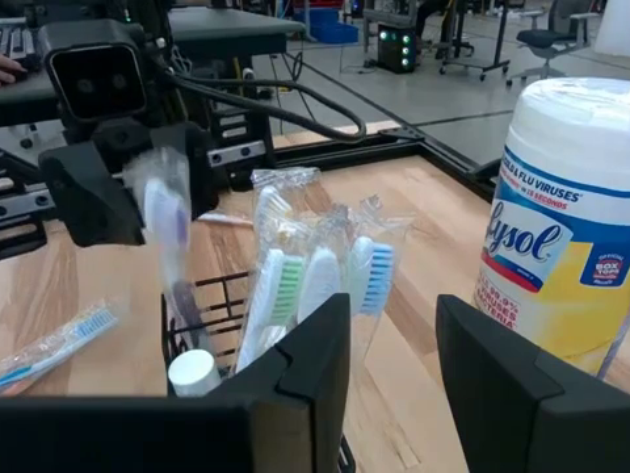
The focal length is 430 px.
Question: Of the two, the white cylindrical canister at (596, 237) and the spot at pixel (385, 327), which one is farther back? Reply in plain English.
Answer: Looking at the white cylindrical canister at (596, 237) and the spot at pixel (385, 327), the one further back is the spot at pixel (385, 327).

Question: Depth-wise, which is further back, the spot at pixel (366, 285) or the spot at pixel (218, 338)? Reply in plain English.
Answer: Of the spot at pixel (366, 285) and the spot at pixel (218, 338), the more distant from the viewpoint is the spot at pixel (218, 338).

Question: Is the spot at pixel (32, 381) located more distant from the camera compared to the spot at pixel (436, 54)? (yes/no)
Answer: No.

